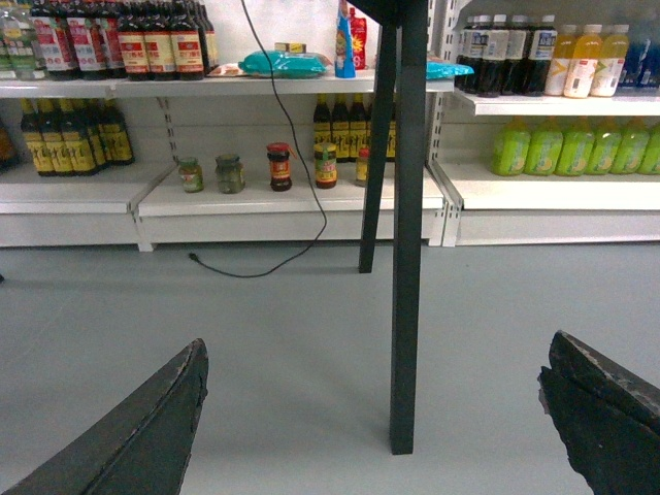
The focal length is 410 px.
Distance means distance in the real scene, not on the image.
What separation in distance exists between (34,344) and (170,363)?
3.528 ft

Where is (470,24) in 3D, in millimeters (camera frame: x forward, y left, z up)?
(1268, -414, 719)

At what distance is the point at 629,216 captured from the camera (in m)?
1.246

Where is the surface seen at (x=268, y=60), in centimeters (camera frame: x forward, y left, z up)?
(104.4, 17.3, 49.8)

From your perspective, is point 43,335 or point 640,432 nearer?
point 640,432

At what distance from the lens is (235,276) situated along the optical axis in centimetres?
116.3

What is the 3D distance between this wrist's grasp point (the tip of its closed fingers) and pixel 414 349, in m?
0.580

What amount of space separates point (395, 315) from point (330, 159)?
0.699 metres

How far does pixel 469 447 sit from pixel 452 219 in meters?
0.709

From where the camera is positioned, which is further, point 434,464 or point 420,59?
point 434,464

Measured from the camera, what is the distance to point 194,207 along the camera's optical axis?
1.201 meters

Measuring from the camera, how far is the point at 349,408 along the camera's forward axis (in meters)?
0.780

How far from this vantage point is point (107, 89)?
108.4cm

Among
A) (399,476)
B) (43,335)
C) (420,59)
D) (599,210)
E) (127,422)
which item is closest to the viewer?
(127,422)

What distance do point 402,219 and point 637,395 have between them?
531mm

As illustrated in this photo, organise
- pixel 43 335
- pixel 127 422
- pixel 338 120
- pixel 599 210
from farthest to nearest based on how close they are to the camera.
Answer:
pixel 338 120
pixel 599 210
pixel 43 335
pixel 127 422

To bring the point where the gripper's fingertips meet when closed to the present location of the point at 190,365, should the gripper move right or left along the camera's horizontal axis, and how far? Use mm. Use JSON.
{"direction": "left", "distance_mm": 40}

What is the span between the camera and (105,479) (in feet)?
0.201

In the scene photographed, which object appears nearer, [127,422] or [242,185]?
[127,422]

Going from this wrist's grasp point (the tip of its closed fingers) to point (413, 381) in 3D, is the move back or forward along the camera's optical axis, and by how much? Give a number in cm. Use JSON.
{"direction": "forward", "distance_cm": 57.0}

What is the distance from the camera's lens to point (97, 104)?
1.385 metres

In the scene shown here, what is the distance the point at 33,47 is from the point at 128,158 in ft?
1.387

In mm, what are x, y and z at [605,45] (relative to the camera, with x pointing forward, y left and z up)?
(1154, -758, 594)

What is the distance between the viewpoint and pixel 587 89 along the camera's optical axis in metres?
1.166

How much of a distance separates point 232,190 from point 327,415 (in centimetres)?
74.9

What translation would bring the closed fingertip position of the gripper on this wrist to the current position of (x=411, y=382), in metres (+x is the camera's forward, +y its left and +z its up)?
(0.570, -0.113, -0.183)

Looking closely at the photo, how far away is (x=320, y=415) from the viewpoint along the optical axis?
2.523ft
